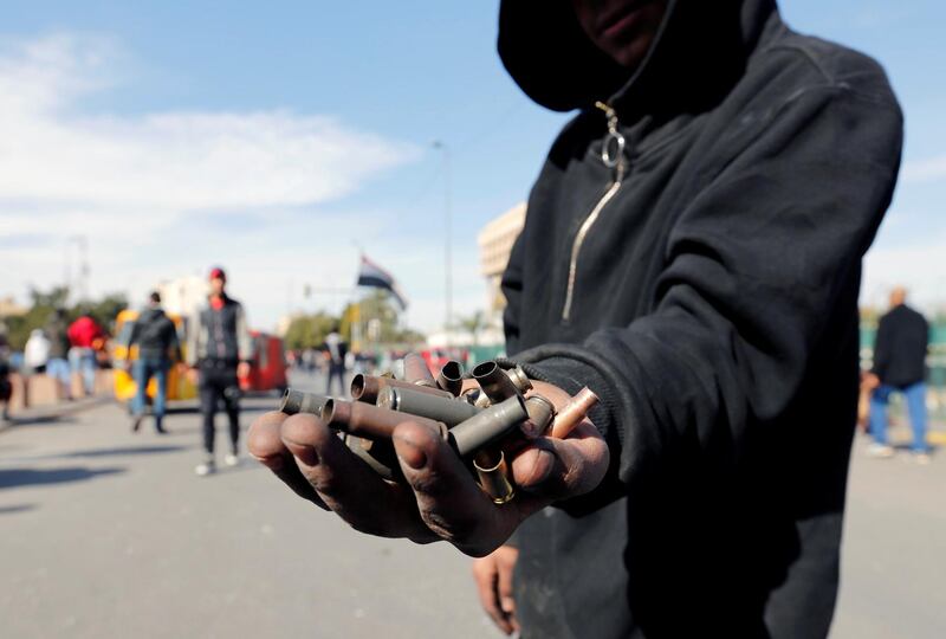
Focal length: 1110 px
Input: what depth is point (796, 140) at
Output: 18.7 in
Input: the depth at the spent shell casing near (369, 419)?
Output: 13.6 in
Input: Between point (821, 123) and point (483, 478), which is nearer the lens?
Output: point (483, 478)
